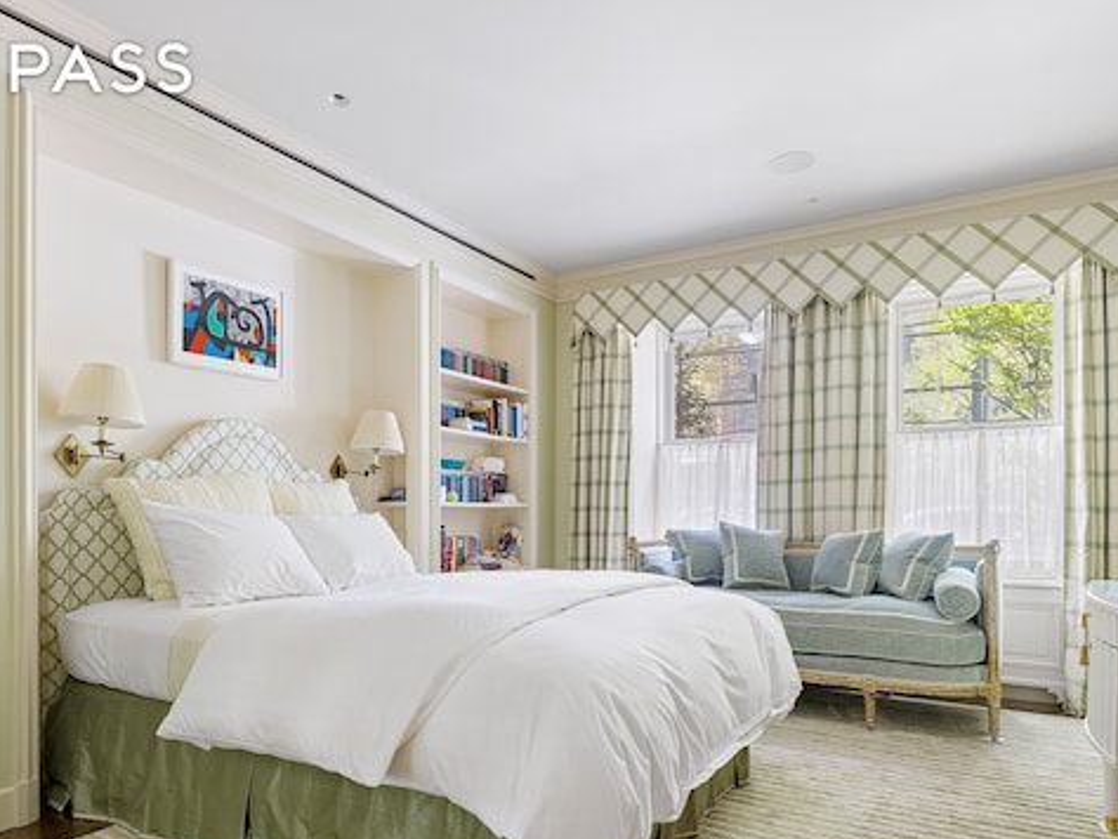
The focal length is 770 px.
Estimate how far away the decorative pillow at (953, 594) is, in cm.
351.8
